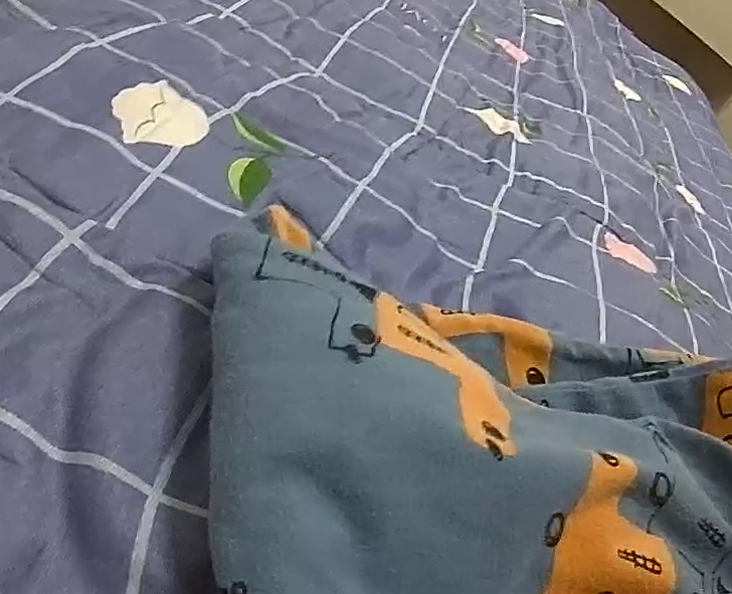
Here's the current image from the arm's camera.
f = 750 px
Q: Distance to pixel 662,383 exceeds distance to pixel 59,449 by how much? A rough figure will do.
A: about 72 mm
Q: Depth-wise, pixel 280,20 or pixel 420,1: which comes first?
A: pixel 280,20
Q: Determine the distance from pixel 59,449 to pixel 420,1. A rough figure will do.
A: about 624 mm
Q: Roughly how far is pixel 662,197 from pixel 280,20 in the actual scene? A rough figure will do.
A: about 331 mm
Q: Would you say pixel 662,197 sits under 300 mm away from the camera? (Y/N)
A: N
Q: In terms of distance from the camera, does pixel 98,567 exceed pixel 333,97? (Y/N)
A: N
